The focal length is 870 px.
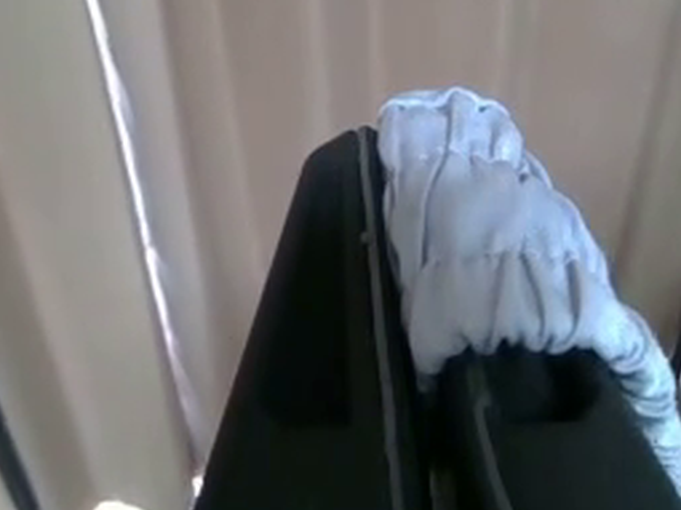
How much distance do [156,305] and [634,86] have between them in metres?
0.59

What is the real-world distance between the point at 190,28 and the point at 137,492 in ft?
2.16

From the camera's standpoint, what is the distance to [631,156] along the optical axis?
1.07 m

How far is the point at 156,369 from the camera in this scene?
0.99 meters

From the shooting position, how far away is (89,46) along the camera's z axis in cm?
71.1

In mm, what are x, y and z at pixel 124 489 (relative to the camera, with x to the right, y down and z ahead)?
(-287, 307, 1168)

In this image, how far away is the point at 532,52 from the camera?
918 mm

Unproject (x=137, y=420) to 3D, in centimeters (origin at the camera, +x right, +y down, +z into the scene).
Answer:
(-24.4, 19.6, 105.6)

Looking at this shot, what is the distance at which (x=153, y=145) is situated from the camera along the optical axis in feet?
2.60

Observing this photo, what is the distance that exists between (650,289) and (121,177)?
0.80 metres

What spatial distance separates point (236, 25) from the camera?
799mm

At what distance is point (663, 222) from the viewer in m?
1.17

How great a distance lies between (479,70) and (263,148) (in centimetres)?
23.7

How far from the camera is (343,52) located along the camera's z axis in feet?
2.68

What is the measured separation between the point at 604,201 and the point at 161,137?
0.59 metres

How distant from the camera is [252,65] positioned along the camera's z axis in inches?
32.28

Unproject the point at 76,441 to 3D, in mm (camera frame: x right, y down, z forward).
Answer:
(-332, 231, 1102)
